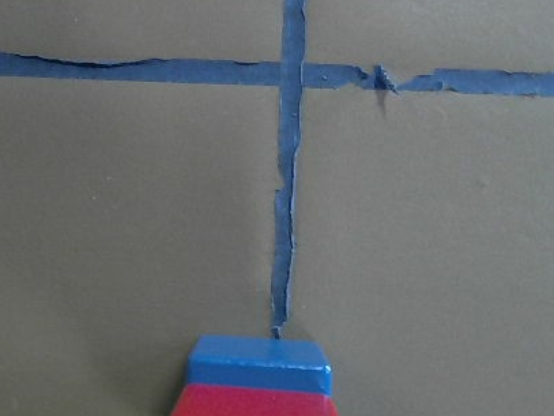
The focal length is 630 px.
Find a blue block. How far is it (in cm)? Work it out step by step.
Location: (221, 359)
Opposite edges: (190, 356), (329, 369)
Span in the image = sqrt((329 - 190)^2 + (369 - 356)^2) = 140 px
Actual span: about 4.8 cm
Depth = focal length * actual span / span in the image = 630 * 4.8 / 140 = 21.6 cm
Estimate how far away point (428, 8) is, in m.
0.26
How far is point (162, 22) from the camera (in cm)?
26.3
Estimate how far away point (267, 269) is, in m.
0.26
